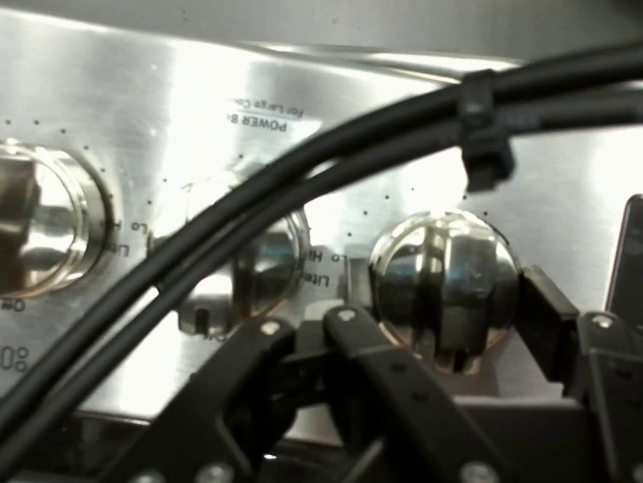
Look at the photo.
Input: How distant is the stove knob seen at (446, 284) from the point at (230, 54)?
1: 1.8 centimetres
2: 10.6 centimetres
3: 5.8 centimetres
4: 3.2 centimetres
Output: 2
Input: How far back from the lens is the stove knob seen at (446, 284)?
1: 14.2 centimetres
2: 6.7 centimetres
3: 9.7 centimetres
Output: 1
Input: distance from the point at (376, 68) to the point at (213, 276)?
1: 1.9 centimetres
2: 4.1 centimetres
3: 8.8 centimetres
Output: 3
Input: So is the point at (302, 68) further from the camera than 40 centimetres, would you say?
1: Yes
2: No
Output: 2
